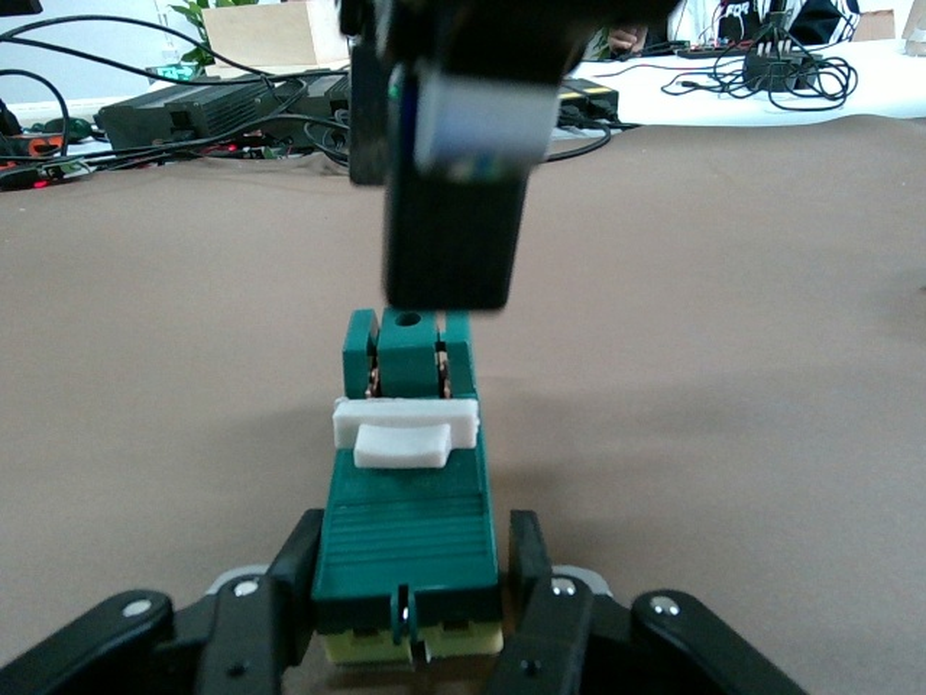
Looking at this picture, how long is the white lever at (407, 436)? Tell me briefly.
The maximum extent of the white lever at (407, 436) is roughly 3.8 cm.
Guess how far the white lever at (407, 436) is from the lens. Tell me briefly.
Along the camera's viewing axis, the white lever at (407, 436) is 14.5 cm out.
